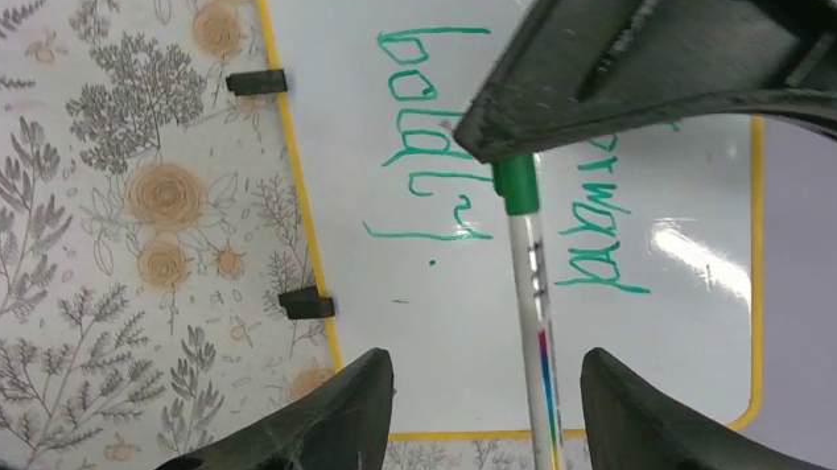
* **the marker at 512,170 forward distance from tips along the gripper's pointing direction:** 52 mm
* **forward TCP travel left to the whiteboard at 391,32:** 242 mm
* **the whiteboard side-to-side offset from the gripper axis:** left by 55 mm
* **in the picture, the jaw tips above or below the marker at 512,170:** below
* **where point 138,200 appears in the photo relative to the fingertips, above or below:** above
